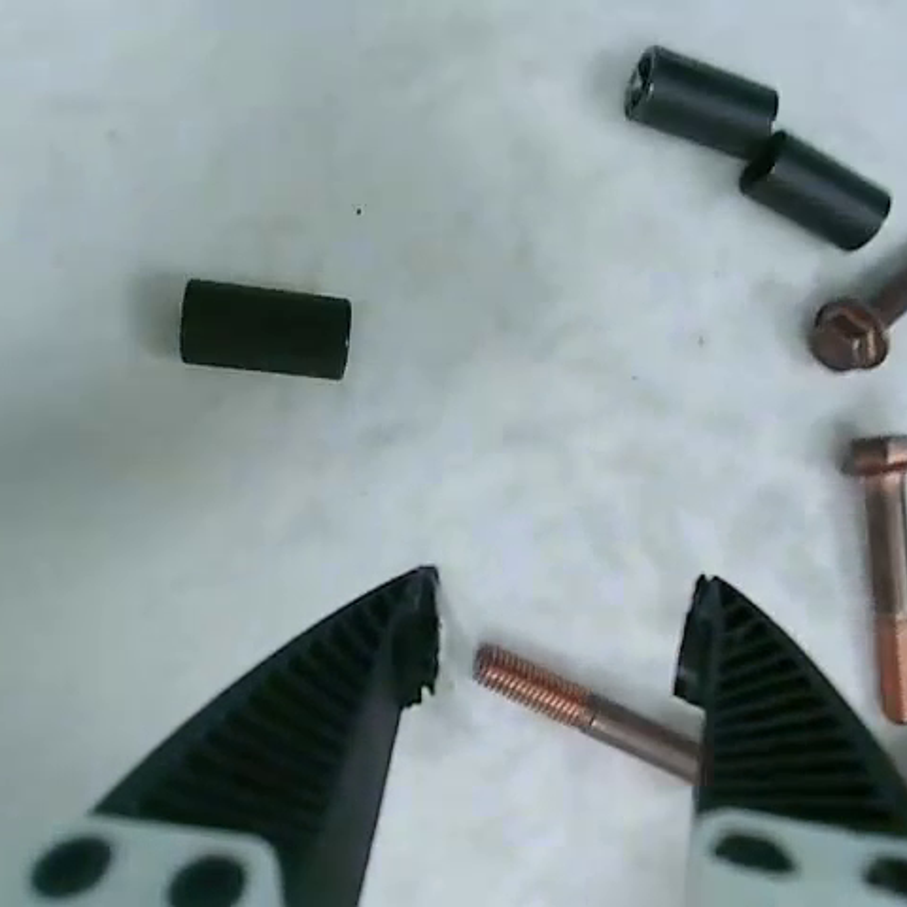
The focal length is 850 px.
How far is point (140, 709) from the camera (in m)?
0.17
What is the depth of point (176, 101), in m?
0.18
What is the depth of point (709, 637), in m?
0.12
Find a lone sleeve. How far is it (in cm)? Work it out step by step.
Position in the image: (265, 329)
Endpoints: (180, 320), (349, 339)
Apparent size = √((349 - 180)² + (339 - 320)²) = 170 px
Actual size ≈ 3.3 cm
Distance from the camera = focal length · actual size / apparent size = 850 · 3.3 / 170 = 16.5 cm
